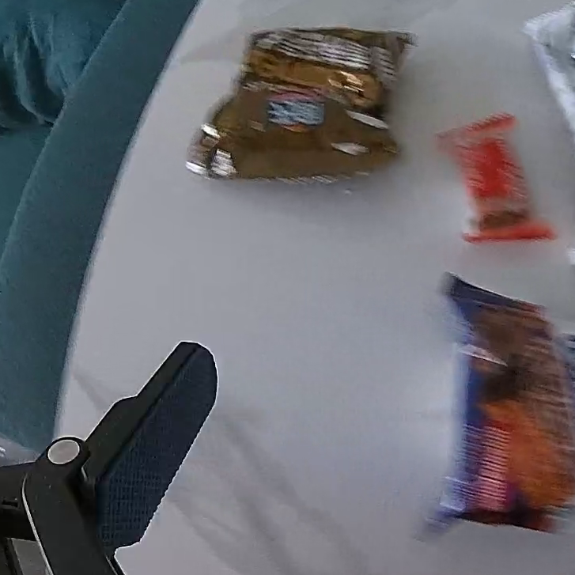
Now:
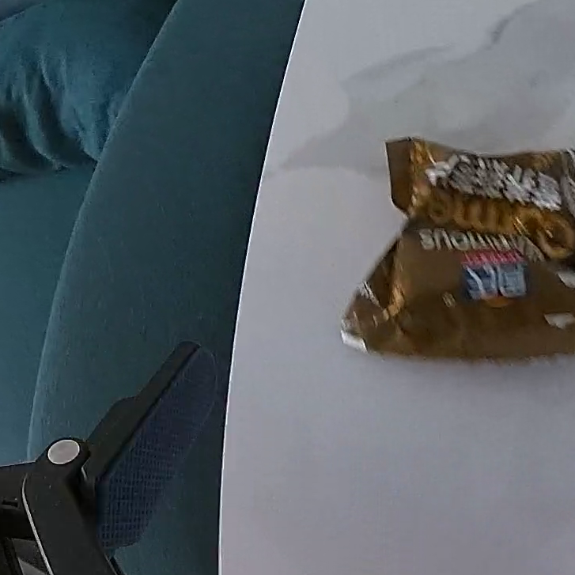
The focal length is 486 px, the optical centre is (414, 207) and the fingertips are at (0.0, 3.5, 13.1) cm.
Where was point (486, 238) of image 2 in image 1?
[302, 88]
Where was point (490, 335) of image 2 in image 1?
[291, 156]
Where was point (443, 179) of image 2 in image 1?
[272, 46]
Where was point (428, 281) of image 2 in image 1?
[246, 113]
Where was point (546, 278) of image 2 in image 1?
[339, 114]
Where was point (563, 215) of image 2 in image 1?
[369, 73]
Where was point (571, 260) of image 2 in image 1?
[375, 110]
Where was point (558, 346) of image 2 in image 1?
[346, 167]
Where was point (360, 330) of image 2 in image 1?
[198, 157]
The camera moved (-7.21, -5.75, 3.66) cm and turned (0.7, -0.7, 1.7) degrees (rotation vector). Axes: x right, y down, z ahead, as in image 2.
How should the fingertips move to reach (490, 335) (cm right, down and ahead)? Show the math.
In image 1: (291, 156)
Lens distortion: small
With the camera's turn undone = (291, 156) rotated by (-0.7, 0.7, -1.7) degrees = (296, 166)
Parallax in x = 296 - 490 = -194 px
Pixels from centre = 296 - 414 = -118 px
Depth = (focal length * move right - pixels from centre * move ahead) / parallax = (486 * (-7.21) - (-118) * 3.66) / (-194) = (-3504.06 - (-431.88)) / (-194) = -3072.18 / (-194) = 15.8 cm
Right of the camera: about 2.6 cm
Down from the camera: about 4.3 cm
Offset = (right, down, depth) - fingertips = (2.6, 4.3, 15.8) - (0.0, 3.5, 13.1) = (2.6, 0.8, 2.7) cm
Between the fingers? no
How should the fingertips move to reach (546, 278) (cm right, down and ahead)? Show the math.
In image 1: (339, 114)
Lens distortion: small
With the camera's turn undone = (339, 114) rotated by (-0.7, 0.7, -1.7) degrees = (343, 122)
Parallax in x = 343 - 546 = -203 px
Pixels from centre = 343 - 414 = -71 px
Depth = (focal length * move right - pixels from centre * move ahead) / parallax = (486 * (-7.21) - (-71) * 3.66) / (-203) = (-3504.06 - (-259.86)) / (-203) = -3244.2 / (-203) = 16.0 cm
Right of the camera: about 4.5 cm
Down from the camera: about 2.4 cm
Offset = (right, down, depth) - fingertips = (4.5, 2.4, 16.0) - (0.0, 3.5, 13.1) = (4.5, -1.1, 2.9) cm
Between the fingers? no
